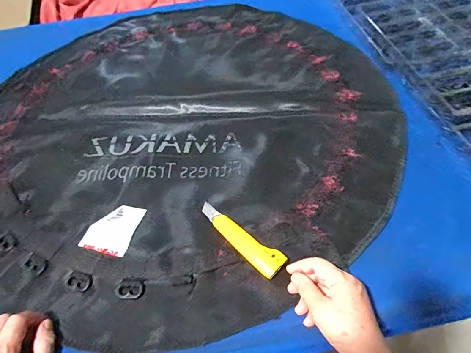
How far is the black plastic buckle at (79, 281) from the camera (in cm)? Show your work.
Edges: (67, 278), (92, 285)
Physical span ≈ 4.0 cm
Span in pixels = √((92 - 67)² + (285 - 278)²) = 26 px
Focal length ≈ 330 px
Depth = focal length × physical span / span in pixels = 330 × 4.0 / 26 = 50.8 cm
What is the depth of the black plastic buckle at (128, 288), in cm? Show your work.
Edges: (116, 289), (145, 289)
Physical span ≈ 4.3 cm
Span in pixels = 145 - 116 = 29 px
Depth = focal length × physical span / span in pixels = 330 × 4.3 / 29 = 48.9 cm
